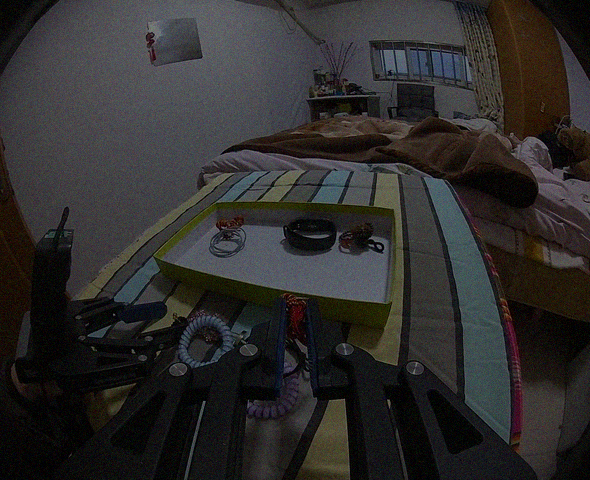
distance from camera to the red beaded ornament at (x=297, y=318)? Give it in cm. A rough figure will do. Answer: 12 cm
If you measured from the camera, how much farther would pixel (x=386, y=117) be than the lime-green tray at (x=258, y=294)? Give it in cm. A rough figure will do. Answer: 204 cm
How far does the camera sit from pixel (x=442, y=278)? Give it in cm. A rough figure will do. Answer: 20 cm
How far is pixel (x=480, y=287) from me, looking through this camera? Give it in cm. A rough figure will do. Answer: 17 cm
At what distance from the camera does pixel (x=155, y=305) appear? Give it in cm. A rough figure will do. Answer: 21 cm
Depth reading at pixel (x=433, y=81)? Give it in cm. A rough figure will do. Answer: 175 cm
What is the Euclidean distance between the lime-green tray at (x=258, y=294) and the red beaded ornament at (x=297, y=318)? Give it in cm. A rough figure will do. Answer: 9 cm
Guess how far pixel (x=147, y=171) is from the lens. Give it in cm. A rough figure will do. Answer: 113 cm
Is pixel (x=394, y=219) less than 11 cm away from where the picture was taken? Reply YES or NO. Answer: NO
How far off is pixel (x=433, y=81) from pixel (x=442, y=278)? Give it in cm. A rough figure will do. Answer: 278 cm
